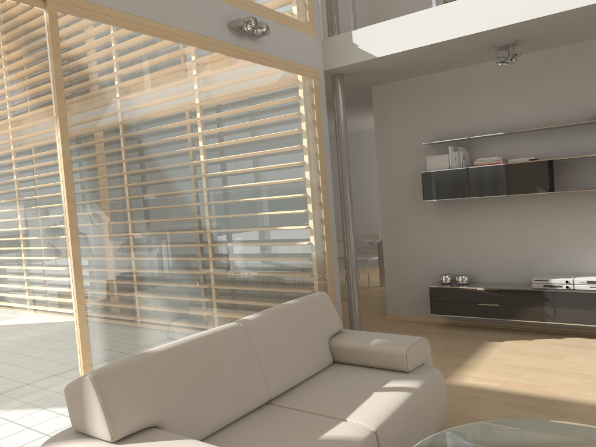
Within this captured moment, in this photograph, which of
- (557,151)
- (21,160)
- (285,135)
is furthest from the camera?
(557,151)

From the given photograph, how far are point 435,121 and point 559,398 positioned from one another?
3090 mm

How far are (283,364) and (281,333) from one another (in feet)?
0.58

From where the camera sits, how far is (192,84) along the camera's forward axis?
3.61m

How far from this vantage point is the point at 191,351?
2428 millimetres

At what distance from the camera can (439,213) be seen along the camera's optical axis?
560 cm

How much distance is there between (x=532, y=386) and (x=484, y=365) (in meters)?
0.54

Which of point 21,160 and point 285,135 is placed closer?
point 21,160

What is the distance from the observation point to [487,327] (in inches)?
211

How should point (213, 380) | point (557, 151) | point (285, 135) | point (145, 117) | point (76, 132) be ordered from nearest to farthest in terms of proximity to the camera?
point (213, 380) < point (76, 132) < point (145, 117) < point (285, 135) < point (557, 151)

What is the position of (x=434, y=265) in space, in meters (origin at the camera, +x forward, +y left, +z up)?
(5.68, -1.50, -0.46)

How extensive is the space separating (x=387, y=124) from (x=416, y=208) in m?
1.01

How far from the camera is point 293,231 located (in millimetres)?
4515

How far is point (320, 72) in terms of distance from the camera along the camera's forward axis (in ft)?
16.3

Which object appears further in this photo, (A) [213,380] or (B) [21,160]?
(B) [21,160]

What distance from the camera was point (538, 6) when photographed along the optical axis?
390 centimetres

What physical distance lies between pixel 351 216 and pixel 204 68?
7.29 feet

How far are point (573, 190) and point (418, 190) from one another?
5.21 feet

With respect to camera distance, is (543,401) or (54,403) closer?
(54,403)

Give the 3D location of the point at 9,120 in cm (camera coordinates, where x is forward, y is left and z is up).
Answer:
(261, 146, 52)

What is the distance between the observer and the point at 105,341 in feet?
9.79

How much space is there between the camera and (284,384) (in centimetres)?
279

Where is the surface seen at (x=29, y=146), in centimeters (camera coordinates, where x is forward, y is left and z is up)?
(269, 140, 40)
